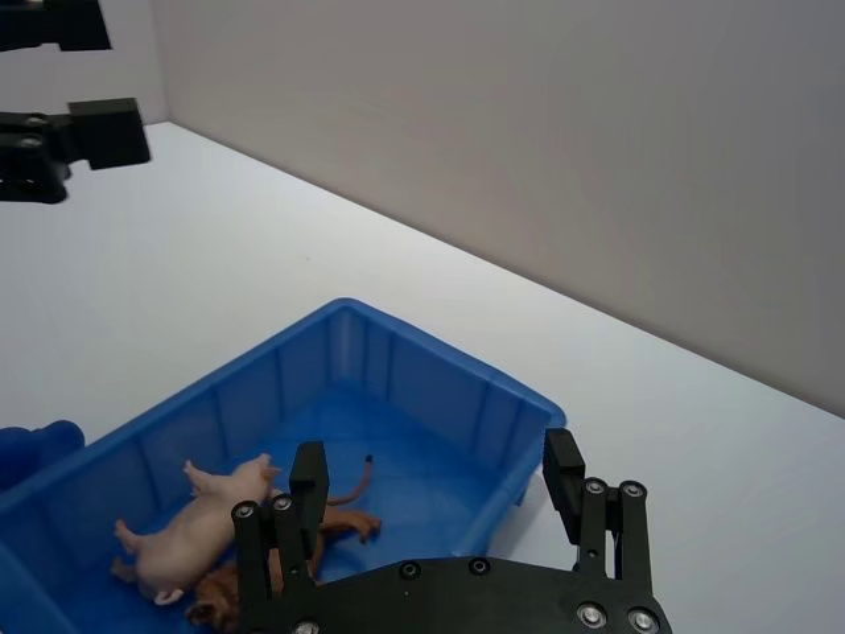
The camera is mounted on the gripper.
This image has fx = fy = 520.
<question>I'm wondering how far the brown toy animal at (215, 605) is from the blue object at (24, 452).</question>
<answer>14.3 centimeters</answer>
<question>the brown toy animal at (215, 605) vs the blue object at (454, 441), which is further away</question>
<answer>The blue object</answer>
